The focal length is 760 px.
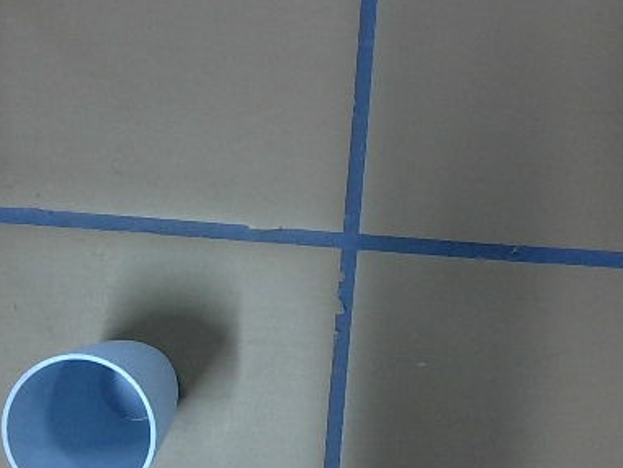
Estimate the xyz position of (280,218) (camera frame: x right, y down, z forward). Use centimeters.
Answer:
(-1.9, -1.0, 47.2)

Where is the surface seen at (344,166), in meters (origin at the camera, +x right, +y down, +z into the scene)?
(0.020, -0.042, 0.469)

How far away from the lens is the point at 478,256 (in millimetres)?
469

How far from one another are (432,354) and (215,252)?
15.1cm

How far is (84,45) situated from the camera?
0.47 m

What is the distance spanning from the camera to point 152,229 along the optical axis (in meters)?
0.48

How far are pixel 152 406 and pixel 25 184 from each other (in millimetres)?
175

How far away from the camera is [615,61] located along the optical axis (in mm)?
459

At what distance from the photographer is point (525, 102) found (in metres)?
0.46

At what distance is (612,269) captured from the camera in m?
0.47

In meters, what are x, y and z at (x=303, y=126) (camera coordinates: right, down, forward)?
(-0.005, -0.066, 0.469)

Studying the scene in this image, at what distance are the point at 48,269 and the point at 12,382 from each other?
7.8 centimetres

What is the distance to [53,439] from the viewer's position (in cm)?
42.0

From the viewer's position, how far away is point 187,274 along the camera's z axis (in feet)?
1.56

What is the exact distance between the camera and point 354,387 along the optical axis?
47.6 cm

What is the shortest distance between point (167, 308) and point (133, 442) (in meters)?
0.08

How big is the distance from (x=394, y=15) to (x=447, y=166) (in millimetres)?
97

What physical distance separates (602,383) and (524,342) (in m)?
0.06
